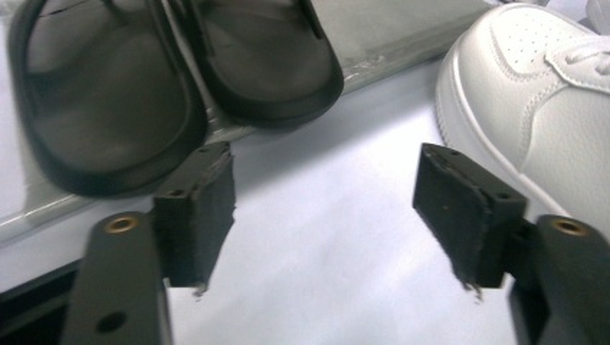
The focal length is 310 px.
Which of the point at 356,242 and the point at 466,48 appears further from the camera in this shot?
the point at 466,48

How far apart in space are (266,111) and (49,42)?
0.167 meters

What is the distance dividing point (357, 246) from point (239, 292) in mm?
65

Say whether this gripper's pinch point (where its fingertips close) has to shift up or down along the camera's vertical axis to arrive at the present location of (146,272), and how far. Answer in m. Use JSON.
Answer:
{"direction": "down", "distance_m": 0.024}

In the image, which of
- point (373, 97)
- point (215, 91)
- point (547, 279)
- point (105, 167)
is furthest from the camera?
point (373, 97)

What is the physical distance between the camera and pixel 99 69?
19.9cm

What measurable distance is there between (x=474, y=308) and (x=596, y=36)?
15.5cm

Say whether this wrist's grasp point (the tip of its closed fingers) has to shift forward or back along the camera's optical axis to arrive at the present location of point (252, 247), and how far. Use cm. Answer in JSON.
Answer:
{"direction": "forward", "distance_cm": 5.8}

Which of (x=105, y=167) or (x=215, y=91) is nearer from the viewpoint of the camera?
(x=105, y=167)

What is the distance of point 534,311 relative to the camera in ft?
0.216

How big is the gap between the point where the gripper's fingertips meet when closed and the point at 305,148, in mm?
98

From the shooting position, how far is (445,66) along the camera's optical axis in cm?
22.4

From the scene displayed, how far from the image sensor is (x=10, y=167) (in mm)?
187

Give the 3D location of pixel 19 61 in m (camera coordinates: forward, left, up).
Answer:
(0.185, 0.170, 0.067)

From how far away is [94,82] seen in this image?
19.1cm

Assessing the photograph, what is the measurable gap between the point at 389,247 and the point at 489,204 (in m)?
0.100

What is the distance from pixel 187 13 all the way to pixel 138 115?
0.087 metres

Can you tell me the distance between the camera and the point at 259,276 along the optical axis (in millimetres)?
157

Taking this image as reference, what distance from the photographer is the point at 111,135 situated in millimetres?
162

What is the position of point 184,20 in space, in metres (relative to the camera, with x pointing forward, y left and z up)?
(0.214, 0.083, 0.105)

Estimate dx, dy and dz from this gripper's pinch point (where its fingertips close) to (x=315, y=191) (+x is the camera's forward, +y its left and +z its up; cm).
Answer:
(7.9, -0.2, -1.6)

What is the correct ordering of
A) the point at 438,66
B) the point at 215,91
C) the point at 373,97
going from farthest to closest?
the point at 438,66, the point at 373,97, the point at 215,91

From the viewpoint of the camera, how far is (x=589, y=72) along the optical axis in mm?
145

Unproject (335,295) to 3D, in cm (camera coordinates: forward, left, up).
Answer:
(15.3, -1.5, -6.0)

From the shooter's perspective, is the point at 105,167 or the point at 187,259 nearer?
the point at 187,259

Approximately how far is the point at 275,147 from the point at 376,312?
0.114 metres

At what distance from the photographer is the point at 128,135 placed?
0.162 meters
